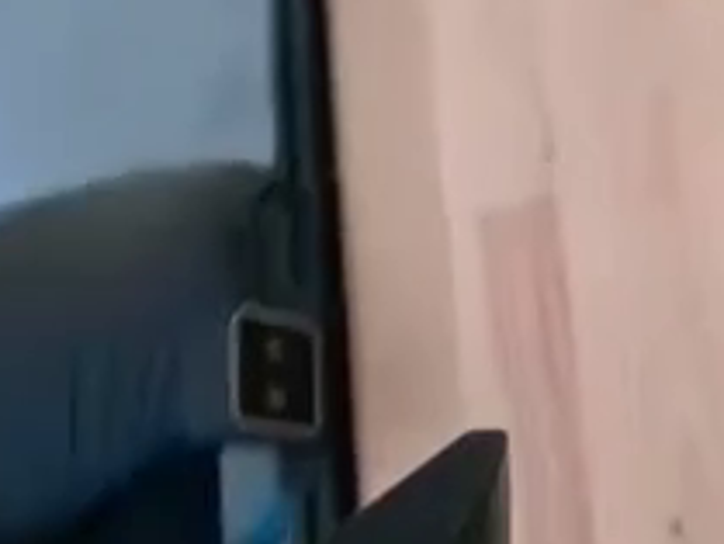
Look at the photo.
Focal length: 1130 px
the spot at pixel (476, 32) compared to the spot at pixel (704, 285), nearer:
the spot at pixel (704, 285)
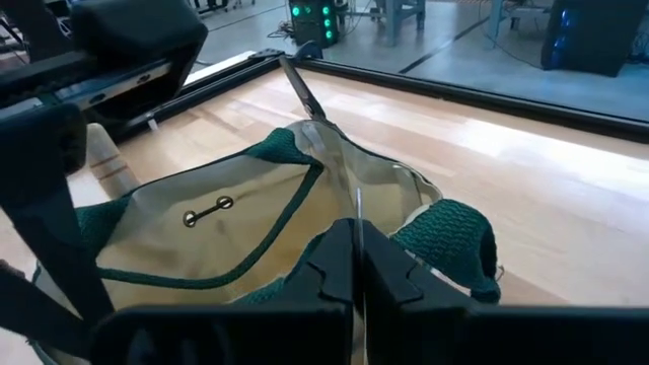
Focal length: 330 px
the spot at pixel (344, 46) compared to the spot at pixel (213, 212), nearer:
the spot at pixel (213, 212)
